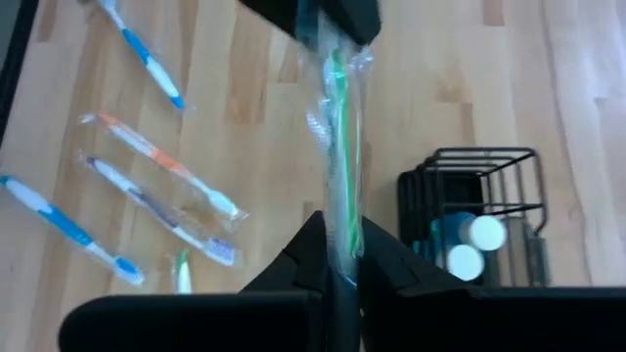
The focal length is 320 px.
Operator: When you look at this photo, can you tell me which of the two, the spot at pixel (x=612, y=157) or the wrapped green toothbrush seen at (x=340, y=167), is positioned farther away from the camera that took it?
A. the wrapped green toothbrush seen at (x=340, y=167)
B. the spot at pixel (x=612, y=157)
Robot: B
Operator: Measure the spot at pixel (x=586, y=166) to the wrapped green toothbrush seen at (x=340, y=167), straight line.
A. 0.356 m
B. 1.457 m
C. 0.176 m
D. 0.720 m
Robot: A
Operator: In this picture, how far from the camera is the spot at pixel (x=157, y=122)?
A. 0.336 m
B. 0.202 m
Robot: A
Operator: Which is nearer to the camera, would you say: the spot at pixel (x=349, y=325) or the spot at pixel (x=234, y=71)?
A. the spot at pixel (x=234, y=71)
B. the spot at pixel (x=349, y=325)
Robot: B
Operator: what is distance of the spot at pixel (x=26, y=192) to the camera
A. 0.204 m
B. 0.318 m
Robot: B
